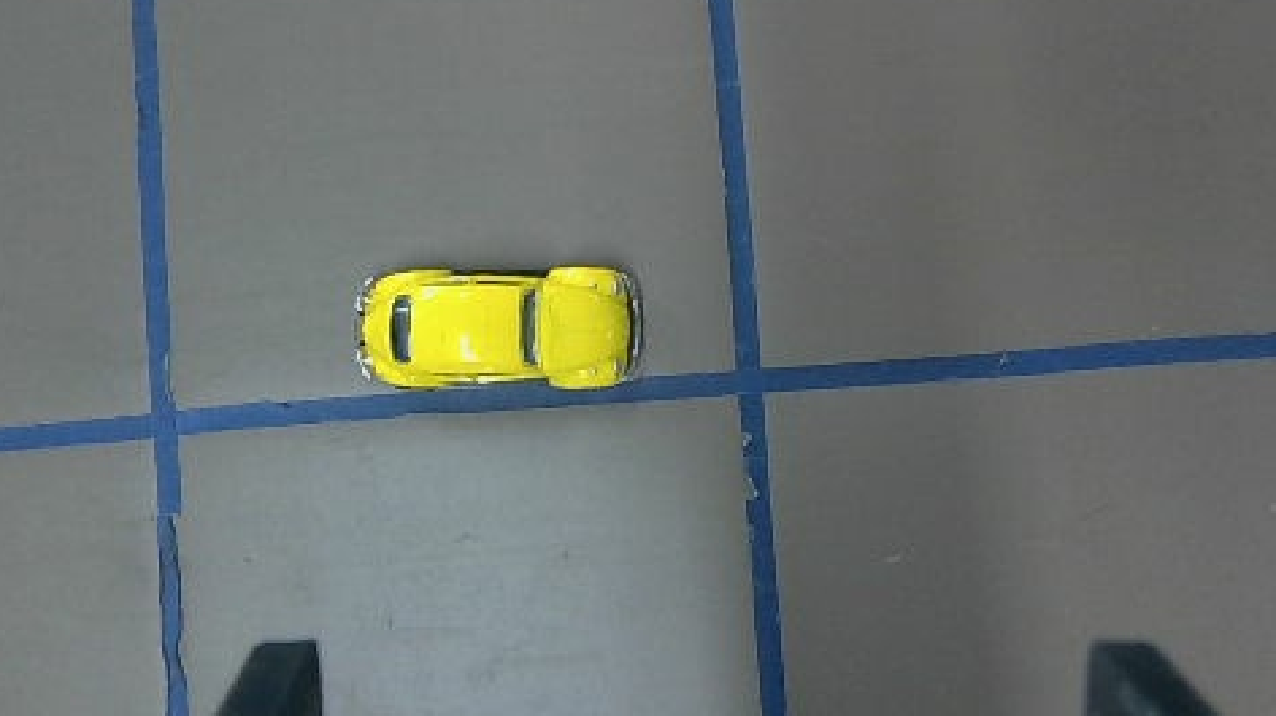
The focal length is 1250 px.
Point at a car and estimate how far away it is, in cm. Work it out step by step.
Location: (436, 328)
Endpoints: (358, 326), (639, 326)
Size in pixels = 639 - 358 = 281 px
Real size ~ 11.0 cm
Distance = focal length * real size / size in pixels = 1250 * 11.0 / 281 = 48.9 cm
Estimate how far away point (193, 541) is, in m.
0.51
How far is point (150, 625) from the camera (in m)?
0.51
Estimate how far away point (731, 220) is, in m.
0.51
